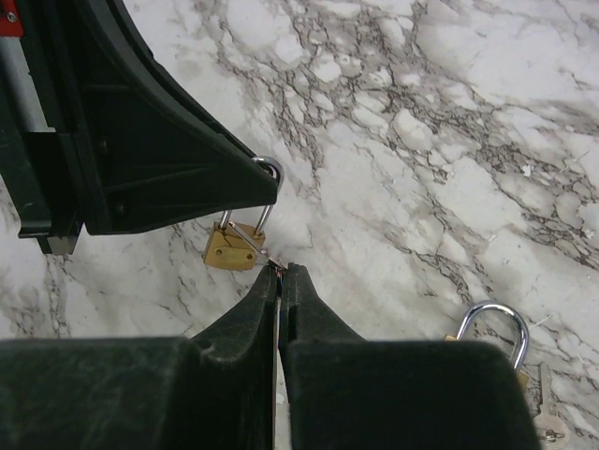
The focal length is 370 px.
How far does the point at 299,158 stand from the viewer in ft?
0.93

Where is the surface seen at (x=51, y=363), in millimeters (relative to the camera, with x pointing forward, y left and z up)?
(33, 23, -12)

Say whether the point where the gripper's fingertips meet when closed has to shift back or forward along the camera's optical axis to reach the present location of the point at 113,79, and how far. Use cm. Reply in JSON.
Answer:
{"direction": "back", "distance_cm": 2.3}

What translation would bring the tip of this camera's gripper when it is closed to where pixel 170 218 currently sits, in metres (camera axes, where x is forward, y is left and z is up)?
(0.020, 0.053, 0.022)

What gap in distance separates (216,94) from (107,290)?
0.18m

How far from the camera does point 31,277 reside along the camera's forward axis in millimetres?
281

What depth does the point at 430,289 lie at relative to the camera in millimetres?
236

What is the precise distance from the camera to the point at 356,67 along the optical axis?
1.006 ft

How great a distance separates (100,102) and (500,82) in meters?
0.28

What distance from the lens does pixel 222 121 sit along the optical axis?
0.31 meters

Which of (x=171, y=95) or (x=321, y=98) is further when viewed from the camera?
(x=321, y=98)

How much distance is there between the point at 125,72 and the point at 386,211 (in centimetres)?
18.5

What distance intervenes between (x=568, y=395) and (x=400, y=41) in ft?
0.92

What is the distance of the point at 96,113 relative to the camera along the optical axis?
5.26 inches

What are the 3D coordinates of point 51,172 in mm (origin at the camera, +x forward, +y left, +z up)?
(131, 90, 19)

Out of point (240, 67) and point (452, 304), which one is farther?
point (240, 67)

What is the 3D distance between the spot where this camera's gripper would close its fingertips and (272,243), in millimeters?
114

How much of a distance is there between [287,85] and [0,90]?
0.759 ft

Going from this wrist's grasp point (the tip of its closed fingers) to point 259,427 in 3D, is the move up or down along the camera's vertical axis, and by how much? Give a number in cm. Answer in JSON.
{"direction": "down", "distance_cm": 1.8}

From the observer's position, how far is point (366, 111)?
11.41 inches

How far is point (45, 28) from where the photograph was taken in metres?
0.11

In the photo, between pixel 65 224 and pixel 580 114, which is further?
pixel 580 114

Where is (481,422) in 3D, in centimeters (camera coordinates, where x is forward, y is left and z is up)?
(3.0, -1.5, -1.6)

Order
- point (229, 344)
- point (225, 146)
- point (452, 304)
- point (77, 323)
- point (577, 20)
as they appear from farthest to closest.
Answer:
point (577, 20)
point (77, 323)
point (452, 304)
point (225, 146)
point (229, 344)

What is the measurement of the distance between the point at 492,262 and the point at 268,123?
19.5 cm

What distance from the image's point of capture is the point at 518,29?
297mm

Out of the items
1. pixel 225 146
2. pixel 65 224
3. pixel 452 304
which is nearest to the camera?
pixel 65 224
